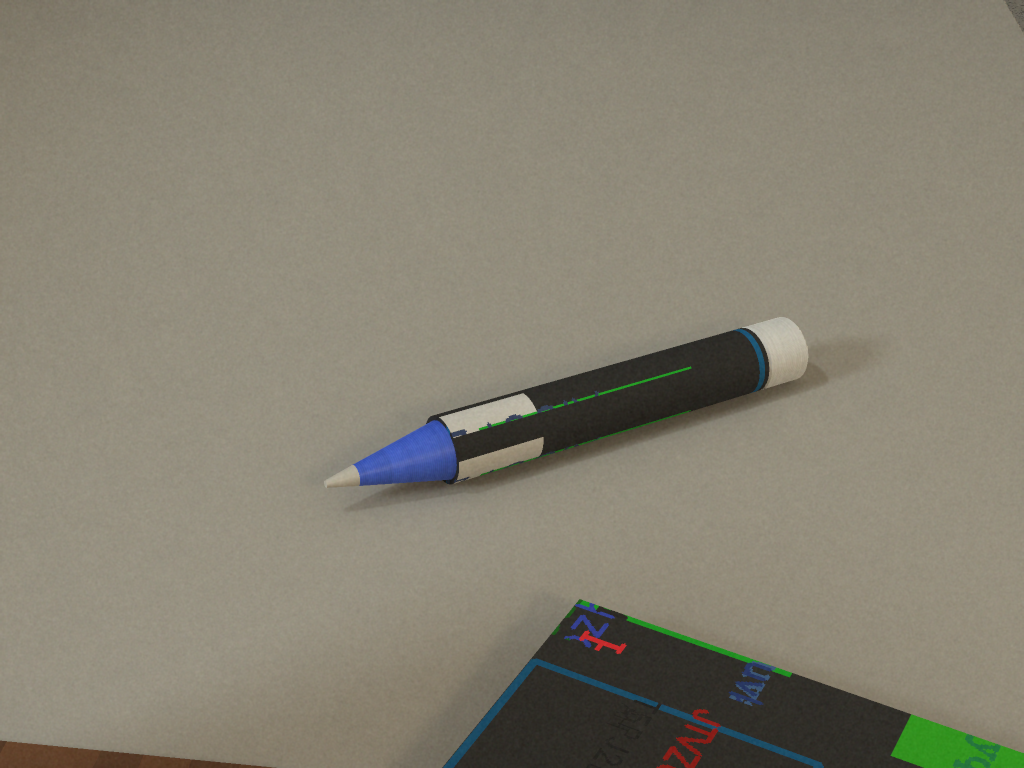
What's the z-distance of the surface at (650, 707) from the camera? 35.7 cm
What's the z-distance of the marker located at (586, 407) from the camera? 45.2 cm
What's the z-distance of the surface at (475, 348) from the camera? 50.6 cm
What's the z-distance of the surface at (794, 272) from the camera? 55.2 cm
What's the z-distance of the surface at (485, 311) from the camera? 52.5 cm
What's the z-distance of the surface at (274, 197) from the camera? 58.9 cm
